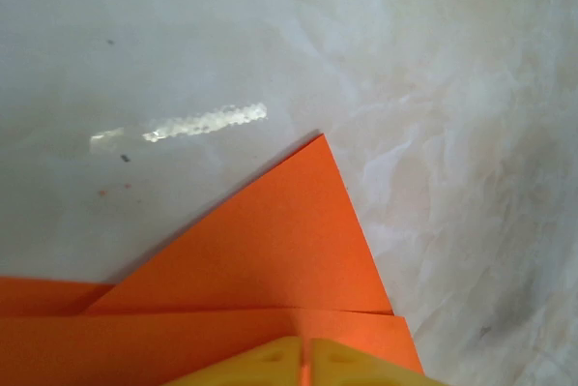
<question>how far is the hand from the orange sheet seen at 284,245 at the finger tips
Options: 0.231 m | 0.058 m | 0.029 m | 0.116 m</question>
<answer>0.029 m</answer>
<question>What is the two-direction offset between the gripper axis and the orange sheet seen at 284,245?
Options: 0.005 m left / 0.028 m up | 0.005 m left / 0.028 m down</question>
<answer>0.005 m left / 0.028 m up</answer>
